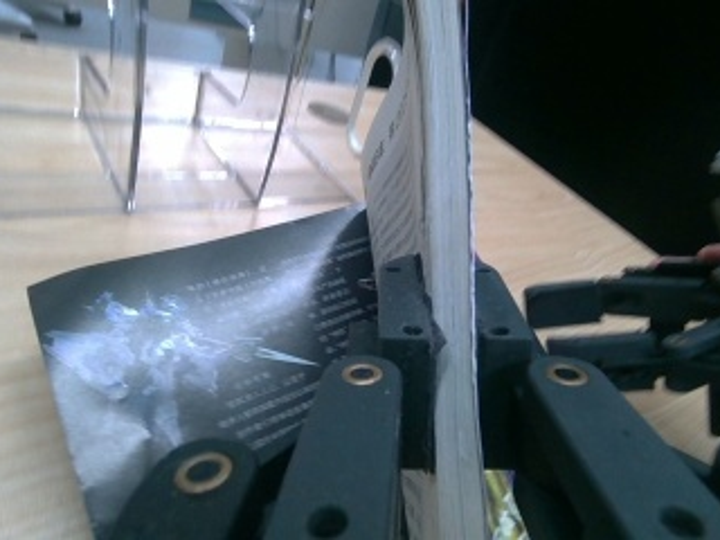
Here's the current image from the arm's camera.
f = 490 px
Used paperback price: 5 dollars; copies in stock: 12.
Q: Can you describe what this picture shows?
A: A black robot gripper holds a book upright by its pages, with a dark printed cover flap spread out to the left and a clear plastic stand behind it.
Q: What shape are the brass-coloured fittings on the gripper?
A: They are round rings.
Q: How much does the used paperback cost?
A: 5 dollars
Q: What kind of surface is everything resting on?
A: It is a light wooden tabletop.
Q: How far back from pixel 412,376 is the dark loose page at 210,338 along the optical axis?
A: It's 4.3 inches deeper.
